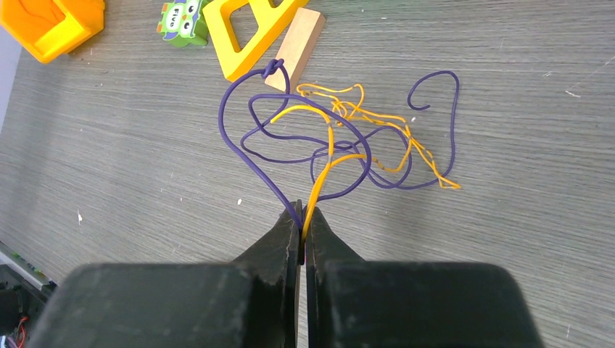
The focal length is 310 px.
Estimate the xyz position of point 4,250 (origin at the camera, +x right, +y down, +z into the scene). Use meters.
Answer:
(-0.496, 0.123, 0.507)

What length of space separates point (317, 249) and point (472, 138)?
0.576ft

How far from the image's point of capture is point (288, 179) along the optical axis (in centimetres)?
28.1

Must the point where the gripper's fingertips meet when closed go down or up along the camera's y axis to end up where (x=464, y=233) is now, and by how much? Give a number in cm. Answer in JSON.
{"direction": "down", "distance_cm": 2.3}

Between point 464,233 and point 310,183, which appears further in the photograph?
point 310,183

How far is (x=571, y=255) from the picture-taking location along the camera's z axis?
0.607 ft

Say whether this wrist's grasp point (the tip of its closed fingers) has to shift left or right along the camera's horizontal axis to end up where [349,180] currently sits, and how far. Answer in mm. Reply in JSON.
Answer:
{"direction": "right", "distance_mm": 36}

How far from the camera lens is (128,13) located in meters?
0.430

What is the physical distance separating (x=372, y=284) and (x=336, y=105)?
0.242m

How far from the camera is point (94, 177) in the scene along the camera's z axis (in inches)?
16.57

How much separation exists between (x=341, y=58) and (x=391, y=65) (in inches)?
1.76

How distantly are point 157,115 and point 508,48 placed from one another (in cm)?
35.7

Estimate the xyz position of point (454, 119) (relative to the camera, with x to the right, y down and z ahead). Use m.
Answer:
(0.104, -0.040, 0.224)

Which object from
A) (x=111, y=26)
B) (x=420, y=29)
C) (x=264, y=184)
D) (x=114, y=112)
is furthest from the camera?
(x=111, y=26)

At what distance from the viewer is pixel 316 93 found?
277 millimetres

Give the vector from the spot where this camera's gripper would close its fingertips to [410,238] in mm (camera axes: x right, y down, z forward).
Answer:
(77, 29, 78)

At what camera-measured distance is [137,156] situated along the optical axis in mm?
384

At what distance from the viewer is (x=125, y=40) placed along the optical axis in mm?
426

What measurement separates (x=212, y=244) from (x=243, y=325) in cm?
29.7

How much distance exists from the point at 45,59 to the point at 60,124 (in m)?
0.095

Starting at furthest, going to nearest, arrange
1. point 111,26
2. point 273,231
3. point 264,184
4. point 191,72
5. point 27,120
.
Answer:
point 27,120 → point 111,26 → point 191,72 → point 264,184 → point 273,231

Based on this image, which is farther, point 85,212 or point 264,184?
point 85,212

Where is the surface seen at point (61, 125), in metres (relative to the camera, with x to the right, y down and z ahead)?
(-0.383, -0.077, 0.479)

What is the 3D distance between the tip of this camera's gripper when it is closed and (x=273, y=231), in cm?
4.4

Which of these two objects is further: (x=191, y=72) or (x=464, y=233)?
(x=191, y=72)

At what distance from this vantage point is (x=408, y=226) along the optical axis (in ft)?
0.753

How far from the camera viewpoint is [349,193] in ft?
0.831
